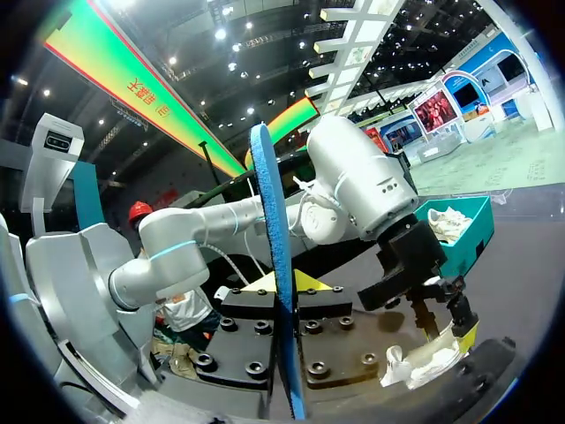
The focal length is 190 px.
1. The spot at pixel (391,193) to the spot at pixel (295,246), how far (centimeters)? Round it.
About 254 centimeters
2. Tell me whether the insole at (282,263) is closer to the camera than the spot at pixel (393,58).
Yes
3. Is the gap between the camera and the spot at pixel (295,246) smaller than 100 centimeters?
No
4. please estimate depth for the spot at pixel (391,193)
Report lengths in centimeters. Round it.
About 19 centimeters
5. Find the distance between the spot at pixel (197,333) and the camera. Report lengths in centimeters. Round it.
About 102 centimeters
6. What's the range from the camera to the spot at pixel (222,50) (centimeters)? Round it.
About 382 centimeters
